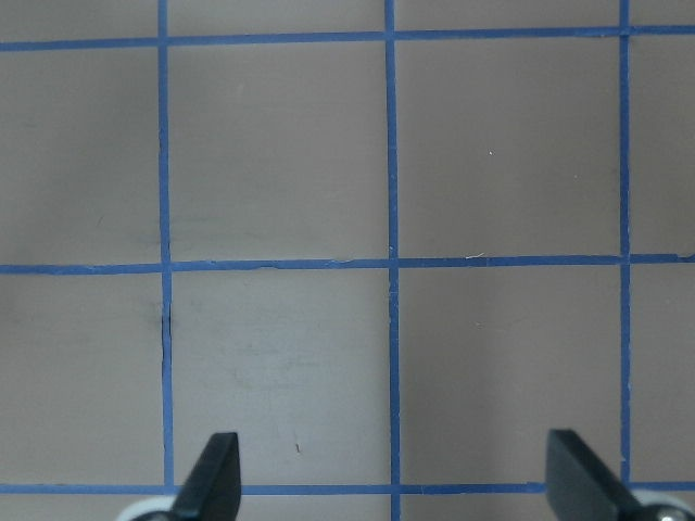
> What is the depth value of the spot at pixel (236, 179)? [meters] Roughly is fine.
about 0.53 meters
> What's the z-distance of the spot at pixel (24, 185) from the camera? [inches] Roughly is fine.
about 21 inches
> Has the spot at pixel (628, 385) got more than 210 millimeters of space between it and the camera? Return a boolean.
true
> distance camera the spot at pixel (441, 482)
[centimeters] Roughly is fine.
about 53 centimeters
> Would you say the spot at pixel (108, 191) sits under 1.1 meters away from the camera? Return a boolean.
true
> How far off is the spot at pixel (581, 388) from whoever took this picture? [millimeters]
about 525 millimeters
